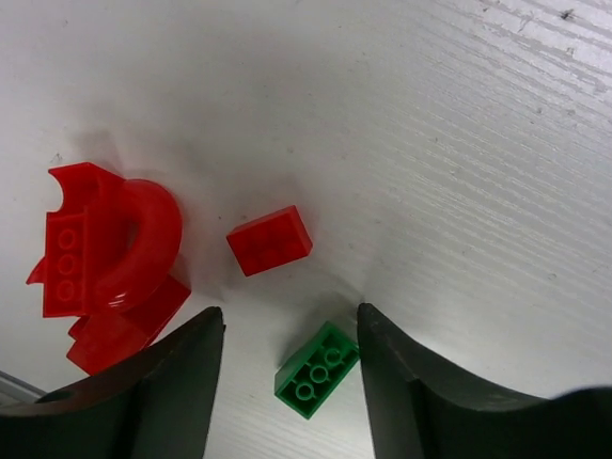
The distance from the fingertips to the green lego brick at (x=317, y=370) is 0.023 metres.
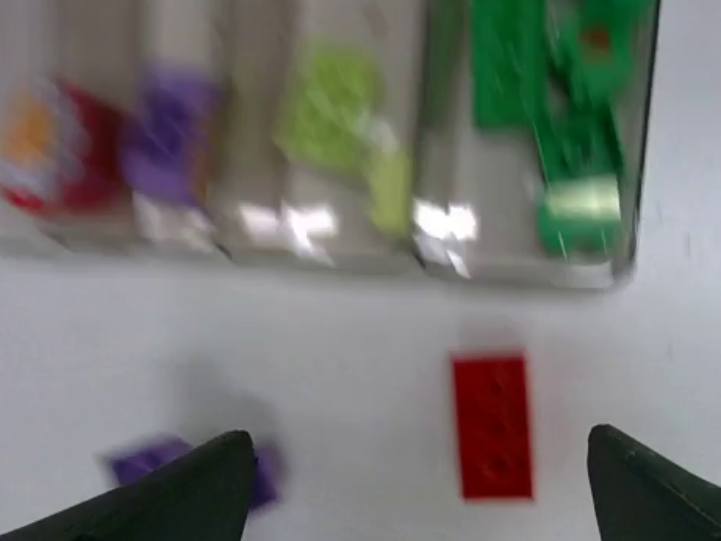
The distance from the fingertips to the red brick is 0.119 metres.
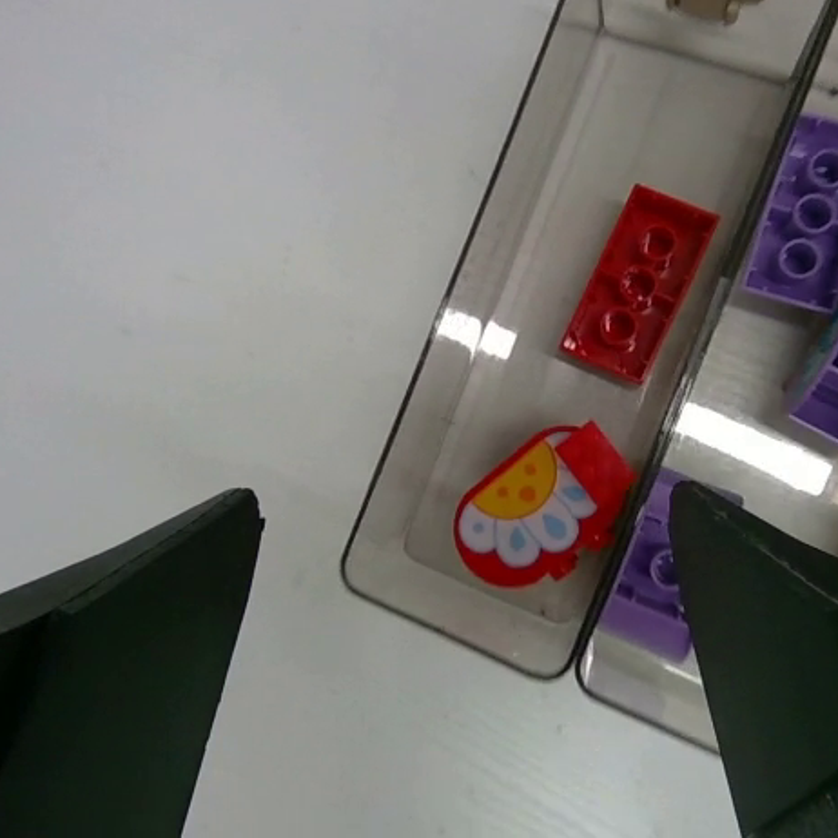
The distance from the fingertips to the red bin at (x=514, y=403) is 0.130 metres.
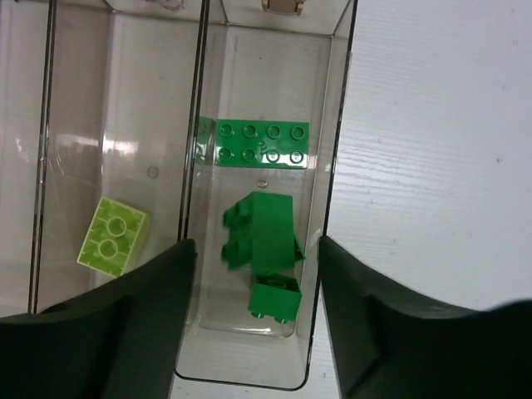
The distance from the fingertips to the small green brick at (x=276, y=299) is 0.074 metres.
